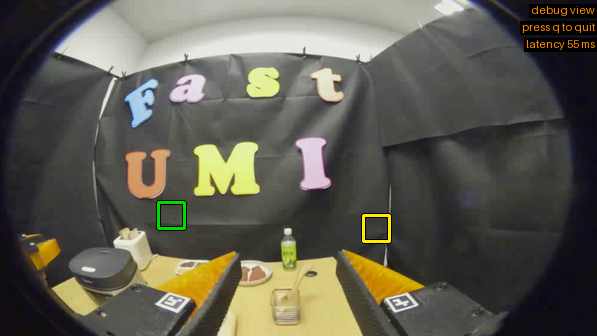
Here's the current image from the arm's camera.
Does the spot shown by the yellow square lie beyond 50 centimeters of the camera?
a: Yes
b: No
a

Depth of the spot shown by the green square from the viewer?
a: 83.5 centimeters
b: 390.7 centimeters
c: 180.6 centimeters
a

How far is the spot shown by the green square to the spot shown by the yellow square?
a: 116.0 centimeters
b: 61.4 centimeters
a

